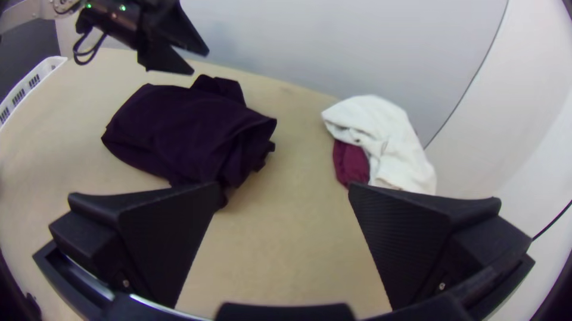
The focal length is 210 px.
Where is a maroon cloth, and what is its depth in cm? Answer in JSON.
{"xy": [350, 159], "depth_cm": 34.1}
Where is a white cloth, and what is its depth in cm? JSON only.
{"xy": [366, 122], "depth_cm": 36.2}
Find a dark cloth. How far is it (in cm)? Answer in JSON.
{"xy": [185, 133], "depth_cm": 25.1}
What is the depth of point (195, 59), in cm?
63.9
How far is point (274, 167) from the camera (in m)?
0.33
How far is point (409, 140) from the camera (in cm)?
33.2
